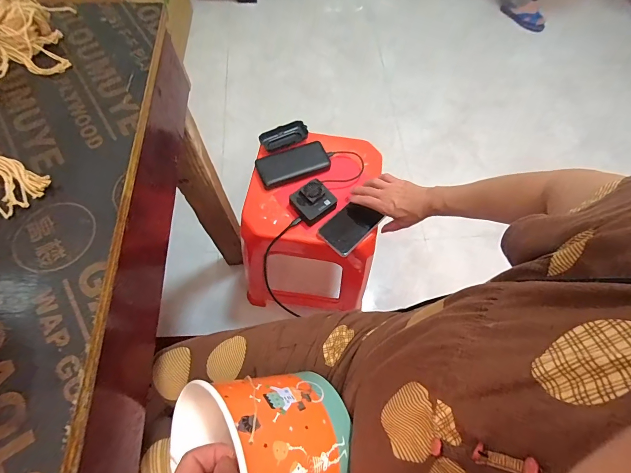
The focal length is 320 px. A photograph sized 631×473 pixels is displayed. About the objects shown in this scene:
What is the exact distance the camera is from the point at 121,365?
42.3 centimetres

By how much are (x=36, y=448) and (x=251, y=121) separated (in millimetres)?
1330

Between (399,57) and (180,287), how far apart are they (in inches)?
59.35

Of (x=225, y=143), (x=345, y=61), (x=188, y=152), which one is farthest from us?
(x=345, y=61)

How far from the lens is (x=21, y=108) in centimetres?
31.5

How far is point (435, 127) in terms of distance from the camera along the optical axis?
145.7 centimetres

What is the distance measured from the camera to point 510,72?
1.620 meters

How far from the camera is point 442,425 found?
230 mm

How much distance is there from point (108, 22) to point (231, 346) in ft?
1.396

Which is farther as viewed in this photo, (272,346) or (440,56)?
(440,56)

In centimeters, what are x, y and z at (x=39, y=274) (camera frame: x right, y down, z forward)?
(-21.7, 3.0, 25.0)

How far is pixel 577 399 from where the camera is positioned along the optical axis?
0.170 m

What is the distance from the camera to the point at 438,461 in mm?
222

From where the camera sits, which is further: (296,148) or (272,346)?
(296,148)

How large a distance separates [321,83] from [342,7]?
87.3 centimetres

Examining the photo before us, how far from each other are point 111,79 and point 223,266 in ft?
2.554

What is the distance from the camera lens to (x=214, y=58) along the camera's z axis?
134.8cm

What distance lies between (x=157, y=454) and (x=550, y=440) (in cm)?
42.9

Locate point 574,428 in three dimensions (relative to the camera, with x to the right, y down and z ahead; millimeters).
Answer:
(134, 99, 164)

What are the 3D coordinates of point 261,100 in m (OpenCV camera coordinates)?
(-0.236, -0.591, 1.383)

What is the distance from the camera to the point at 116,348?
427mm

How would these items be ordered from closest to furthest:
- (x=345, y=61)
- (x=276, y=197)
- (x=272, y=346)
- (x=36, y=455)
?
1. (x=36, y=455)
2. (x=272, y=346)
3. (x=276, y=197)
4. (x=345, y=61)

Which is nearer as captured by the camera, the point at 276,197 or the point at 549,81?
the point at 276,197
